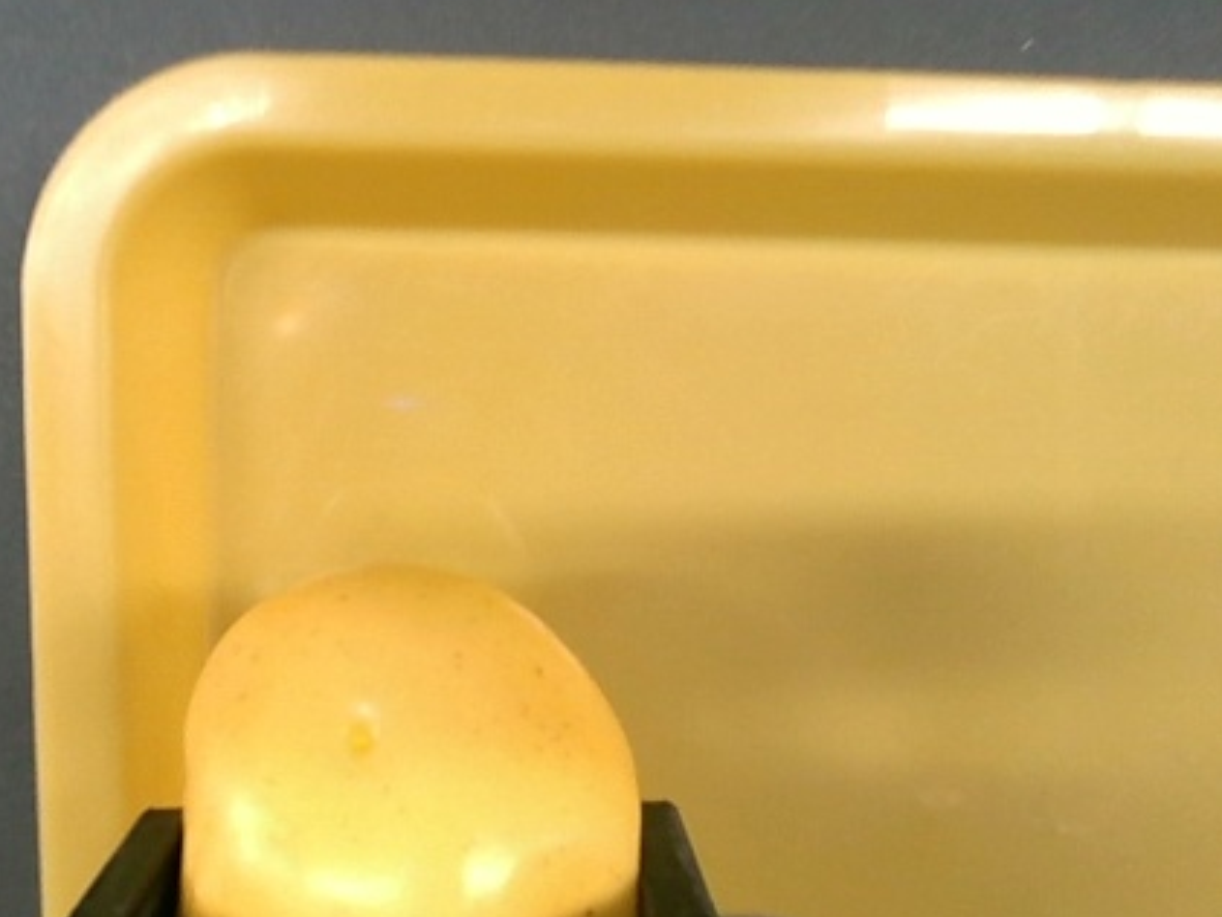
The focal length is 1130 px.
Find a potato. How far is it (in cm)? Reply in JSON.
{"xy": [407, 848], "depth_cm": 12.6}
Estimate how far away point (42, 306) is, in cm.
17.7
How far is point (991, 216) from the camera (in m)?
0.205
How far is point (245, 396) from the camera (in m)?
0.207
